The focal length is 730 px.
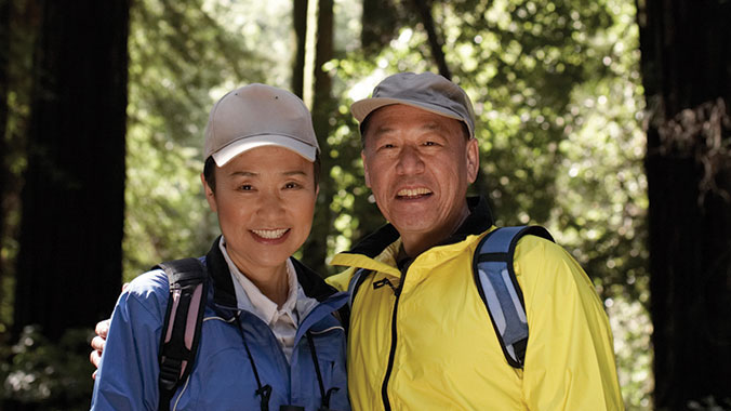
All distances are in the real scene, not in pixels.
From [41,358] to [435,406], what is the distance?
14.5 feet

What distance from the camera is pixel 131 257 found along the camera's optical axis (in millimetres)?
10469

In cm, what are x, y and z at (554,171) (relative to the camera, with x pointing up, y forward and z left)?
(39, 841, -216)

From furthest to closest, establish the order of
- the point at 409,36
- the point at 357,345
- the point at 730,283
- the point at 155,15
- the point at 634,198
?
the point at 155,15 → the point at 634,198 → the point at 409,36 → the point at 730,283 → the point at 357,345

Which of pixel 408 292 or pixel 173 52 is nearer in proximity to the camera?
pixel 408 292

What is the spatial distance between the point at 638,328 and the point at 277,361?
698 centimetres

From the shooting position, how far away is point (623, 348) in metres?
9.16

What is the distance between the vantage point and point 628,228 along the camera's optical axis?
7223mm

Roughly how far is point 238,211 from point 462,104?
976 mm

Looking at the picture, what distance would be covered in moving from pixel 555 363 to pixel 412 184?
3.11ft

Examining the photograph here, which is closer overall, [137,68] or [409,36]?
[409,36]

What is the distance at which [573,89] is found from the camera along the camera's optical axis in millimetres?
8008

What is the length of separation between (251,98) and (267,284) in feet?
2.31

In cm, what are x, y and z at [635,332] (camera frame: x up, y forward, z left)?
(-148, 857, -315)

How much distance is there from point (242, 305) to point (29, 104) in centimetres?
532

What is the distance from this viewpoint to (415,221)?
292cm

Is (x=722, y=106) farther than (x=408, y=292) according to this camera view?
Yes

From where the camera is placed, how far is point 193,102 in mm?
13320

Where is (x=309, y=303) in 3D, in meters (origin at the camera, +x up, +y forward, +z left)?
(-0.37, 2.77, 0.21)

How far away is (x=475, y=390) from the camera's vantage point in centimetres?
241

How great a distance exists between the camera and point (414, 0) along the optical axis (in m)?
6.58

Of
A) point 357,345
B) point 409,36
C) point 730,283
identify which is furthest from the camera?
point 409,36

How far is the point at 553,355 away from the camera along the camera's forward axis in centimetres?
227
